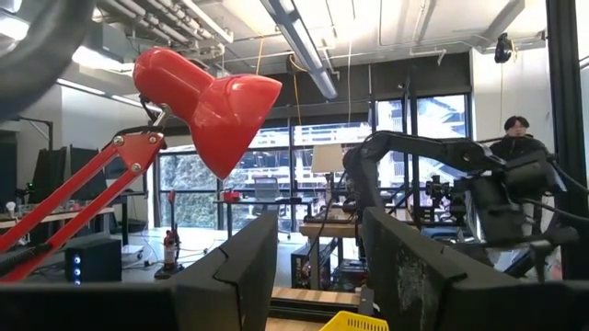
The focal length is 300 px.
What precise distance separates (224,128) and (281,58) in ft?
15.383

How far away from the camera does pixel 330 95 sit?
4632mm

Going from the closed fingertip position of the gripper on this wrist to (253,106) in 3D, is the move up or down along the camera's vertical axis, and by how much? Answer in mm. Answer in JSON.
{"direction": "up", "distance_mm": 78}

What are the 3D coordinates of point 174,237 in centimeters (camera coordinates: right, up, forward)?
(-152.9, -86.7, 371.6)

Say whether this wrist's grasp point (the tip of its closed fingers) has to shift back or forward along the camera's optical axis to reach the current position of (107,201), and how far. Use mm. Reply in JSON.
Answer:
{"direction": "forward", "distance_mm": 191}

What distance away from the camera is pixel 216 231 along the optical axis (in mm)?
5136

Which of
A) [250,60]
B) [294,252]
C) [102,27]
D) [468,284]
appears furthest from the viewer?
[250,60]

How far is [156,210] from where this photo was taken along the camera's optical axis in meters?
5.315

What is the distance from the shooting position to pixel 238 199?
492.9 centimetres

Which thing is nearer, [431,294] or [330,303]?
[431,294]

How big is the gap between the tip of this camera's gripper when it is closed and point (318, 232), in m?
1.939

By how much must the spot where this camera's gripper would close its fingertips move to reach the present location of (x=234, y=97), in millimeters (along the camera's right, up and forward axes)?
(-68, 85, 168)

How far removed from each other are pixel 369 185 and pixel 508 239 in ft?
0.949

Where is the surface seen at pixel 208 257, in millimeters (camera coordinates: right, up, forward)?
(-20, -21, 68)

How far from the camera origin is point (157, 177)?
18.102 ft

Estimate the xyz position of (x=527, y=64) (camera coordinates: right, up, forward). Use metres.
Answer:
(2.822, 1.267, 3.595)

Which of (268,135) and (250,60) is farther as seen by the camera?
(268,135)

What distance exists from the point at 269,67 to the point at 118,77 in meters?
2.284

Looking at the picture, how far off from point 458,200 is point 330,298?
146.8cm

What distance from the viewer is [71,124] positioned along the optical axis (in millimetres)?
4067

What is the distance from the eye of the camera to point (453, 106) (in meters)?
3.989

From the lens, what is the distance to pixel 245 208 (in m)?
5.095

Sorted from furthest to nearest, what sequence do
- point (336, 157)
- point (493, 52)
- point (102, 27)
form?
point (493, 52), point (102, 27), point (336, 157)

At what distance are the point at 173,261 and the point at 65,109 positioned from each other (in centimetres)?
255.2

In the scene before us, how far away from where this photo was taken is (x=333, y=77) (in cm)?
483.9

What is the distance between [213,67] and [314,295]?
4379 mm

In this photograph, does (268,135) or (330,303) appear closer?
(330,303)
